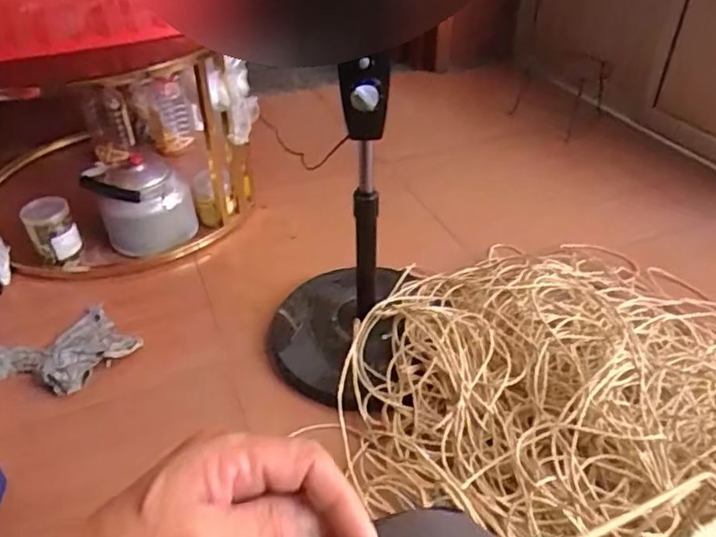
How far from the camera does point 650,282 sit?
3.851 ft

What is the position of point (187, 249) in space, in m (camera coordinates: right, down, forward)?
(-0.384, -0.043, 1.289)

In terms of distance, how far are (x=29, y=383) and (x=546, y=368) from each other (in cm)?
88.2

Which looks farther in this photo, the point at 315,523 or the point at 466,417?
the point at 466,417

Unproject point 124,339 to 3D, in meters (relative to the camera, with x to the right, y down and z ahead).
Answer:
(-0.439, 0.133, 1.075)

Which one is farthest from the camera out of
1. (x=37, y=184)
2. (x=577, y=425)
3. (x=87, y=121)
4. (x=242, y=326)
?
(x=87, y=121)

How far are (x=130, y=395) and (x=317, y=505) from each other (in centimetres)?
83.8

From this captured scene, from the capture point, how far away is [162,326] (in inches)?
45.53

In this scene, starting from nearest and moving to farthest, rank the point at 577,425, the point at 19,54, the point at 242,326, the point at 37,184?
the point at 577,425 < the point at 19,54 < the point at 242,326 < the point at 37,184

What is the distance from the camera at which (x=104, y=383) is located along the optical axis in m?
1.03

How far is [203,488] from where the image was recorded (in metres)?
0.26

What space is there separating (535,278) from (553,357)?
0.16 metres

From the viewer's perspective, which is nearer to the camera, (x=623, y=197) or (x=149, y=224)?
(x=149, y=224)

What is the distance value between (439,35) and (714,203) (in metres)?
0.88

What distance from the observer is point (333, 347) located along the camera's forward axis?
103.8 cm

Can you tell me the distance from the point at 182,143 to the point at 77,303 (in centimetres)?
59.7

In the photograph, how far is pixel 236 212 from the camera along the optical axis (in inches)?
53.82

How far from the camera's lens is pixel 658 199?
1.52 meters

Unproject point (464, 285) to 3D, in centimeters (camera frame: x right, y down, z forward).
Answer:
(20.0, 3.1, 109.9)

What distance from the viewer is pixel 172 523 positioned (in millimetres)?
245

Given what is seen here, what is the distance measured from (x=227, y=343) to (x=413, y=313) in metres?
0.39

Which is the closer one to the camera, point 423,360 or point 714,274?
point 423,360

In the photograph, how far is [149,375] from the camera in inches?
40.64
